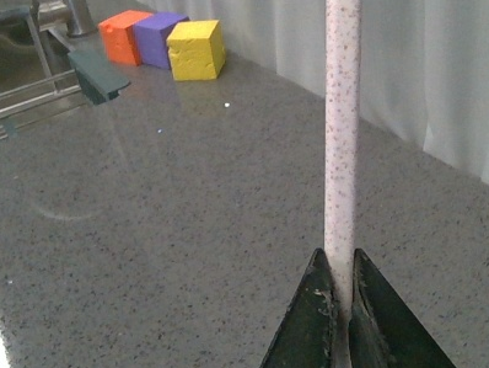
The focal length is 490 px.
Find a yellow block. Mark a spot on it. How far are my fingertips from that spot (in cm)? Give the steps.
Where the fingertips would meet: pixel (323, 263), depth ≈ 10.0 cm
Yellow block: pixel (195, 48), depth ≈ 63.3 cm
Ahead = object depth - fingertip depth = 63.3 - 10.0 = 53.3 cm
Right of the fingertips ≈ -12.4 cm
Down from the fingertips ≈ -15.8 cm
Distance = √(ahead² + right² + down²) = √(53.3² + (-12.4)² + (-15.8)²) = 57.0 cm
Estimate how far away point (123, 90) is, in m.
0.662
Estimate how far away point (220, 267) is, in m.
0.377
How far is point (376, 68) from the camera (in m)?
0.499
